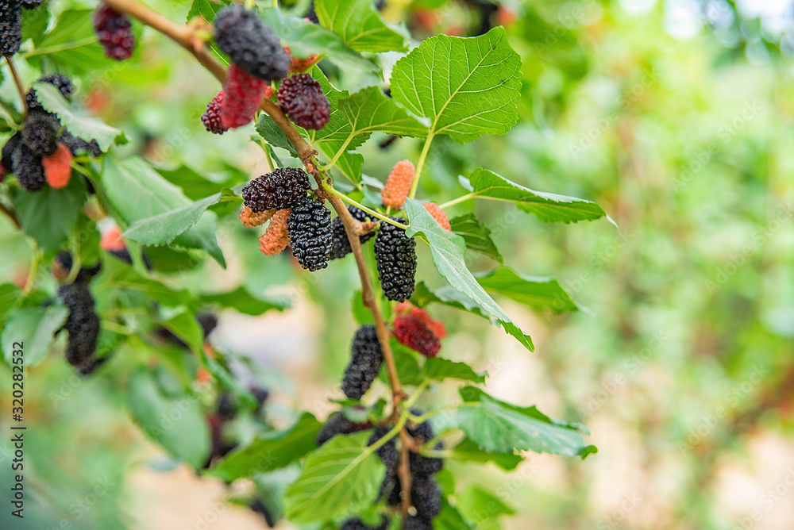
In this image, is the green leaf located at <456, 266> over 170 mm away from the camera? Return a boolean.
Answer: True
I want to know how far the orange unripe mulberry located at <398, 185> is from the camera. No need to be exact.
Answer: 279 mm.
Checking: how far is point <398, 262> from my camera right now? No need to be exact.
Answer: 262 mm.
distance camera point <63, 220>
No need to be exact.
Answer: 330 mm.
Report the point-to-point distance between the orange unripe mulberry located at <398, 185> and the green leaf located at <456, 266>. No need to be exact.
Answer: 54 mm.
